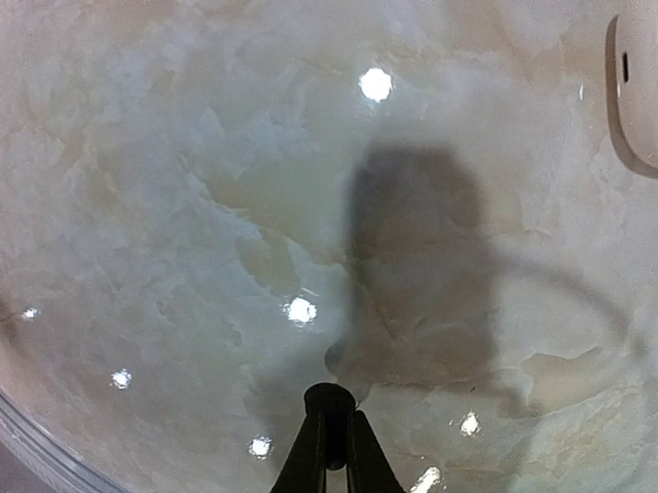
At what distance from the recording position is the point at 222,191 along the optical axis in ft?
0.34

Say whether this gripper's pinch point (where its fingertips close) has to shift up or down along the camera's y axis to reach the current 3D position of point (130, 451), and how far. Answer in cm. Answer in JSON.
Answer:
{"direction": "down", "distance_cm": 6.8}

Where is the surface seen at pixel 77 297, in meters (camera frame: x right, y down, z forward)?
(-0.116, 0.024, 0.131)

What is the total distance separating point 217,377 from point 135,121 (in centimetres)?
10.0

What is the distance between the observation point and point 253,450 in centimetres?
13.4

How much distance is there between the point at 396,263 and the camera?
101 millimetres

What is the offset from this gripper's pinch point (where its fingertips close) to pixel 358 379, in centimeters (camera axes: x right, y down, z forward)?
(0.8, -0.7, 2.1)

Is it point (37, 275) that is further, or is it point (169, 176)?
point (37, 275)

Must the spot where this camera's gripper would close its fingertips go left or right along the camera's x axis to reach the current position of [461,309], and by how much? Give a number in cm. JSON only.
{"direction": "right", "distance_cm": 3.9}

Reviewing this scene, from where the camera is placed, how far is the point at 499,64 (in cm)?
8.1

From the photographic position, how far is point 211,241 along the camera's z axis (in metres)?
0.11

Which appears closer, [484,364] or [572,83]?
[572,83]

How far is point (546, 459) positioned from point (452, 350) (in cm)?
7.9

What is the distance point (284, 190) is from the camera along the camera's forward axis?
4.00 inches

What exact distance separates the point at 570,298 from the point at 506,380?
3.6 centimetres

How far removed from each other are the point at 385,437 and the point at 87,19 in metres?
0.20

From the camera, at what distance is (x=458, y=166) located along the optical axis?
0.299 feet

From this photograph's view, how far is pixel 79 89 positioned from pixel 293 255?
11.0 cm

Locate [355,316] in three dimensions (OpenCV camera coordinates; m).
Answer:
(0.008, 0.022, 0.108)

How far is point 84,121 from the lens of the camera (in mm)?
108

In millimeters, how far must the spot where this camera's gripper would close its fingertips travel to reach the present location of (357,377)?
23

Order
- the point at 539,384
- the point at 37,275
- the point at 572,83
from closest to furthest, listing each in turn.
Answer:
the point at 572,83, the point at 539,384, the point at 37,275

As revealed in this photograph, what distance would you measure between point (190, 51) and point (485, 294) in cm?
12.0

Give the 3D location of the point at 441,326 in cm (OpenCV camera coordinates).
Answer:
(3.5, 2.5, 10.4)

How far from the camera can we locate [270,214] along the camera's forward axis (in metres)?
0.10

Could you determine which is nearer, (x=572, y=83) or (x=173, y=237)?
(x=572, y=83)

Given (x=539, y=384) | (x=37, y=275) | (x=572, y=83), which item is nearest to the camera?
(x=572, y=83)
